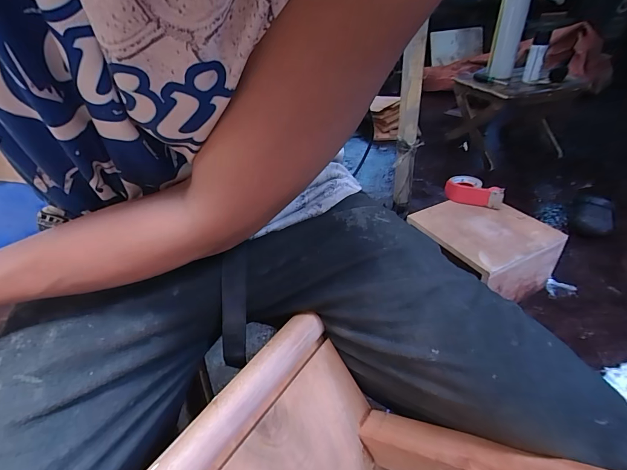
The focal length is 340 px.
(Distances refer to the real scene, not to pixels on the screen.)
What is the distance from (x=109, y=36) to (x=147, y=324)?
0.24 meters

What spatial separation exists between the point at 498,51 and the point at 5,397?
7.846 feet

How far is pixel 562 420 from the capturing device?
0.26 m

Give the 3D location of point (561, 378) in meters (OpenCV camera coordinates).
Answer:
(0.196, 0.113, 0.272)

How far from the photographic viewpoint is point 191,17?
0.559 ft

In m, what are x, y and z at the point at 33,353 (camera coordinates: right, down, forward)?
(-0.238, 0.101, 0.293)

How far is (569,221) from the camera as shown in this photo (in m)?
1.43

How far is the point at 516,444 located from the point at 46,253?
1.340 ft

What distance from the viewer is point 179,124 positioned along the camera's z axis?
0.22m

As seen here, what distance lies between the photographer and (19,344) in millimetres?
299

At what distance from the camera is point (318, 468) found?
1.114 ft

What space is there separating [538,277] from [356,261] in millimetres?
968

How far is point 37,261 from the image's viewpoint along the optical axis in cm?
27.8

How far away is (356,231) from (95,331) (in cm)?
26.9

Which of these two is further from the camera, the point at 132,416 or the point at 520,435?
the point at 132,416

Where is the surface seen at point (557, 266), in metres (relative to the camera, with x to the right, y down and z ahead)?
(0.782, 0.101, 1.101)

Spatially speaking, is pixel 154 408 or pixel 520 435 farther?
pixel 154 408

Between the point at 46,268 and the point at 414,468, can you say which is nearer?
the point at 46,268

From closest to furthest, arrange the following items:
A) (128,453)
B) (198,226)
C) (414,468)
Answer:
(198,226), (128,453), (414,468)

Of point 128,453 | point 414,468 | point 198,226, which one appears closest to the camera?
point 198,226

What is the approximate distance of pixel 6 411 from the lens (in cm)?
26.5

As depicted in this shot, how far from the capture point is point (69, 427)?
0.28 meters

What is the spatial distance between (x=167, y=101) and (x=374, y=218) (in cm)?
26.2
